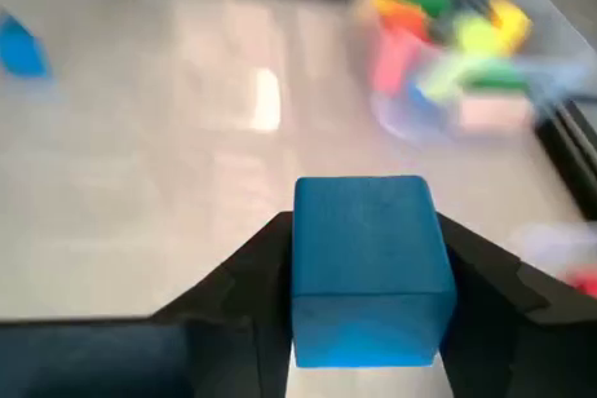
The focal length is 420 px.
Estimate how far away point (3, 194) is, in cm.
23.1
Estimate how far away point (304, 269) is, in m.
0.079
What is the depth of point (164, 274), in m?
0.218
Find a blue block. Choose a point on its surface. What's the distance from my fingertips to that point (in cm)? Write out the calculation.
Where the fingertips would meet: at (356, 237), depth ≈ 10.9 cm
Blue block: at (374, 286), depth ≈ 7.6 cm
Forward = object depth - fingertip depth = 7.6 - 10.9 = -3.3 cm
Right of the fingertips ≈ 0.0 cm
Down from the fingertips ≈ 0.3 cm
Straight-line distance = √(forward² + right² + down²) = √((-3.3)² + 0.0² + 0.3²) = 3.3 cm
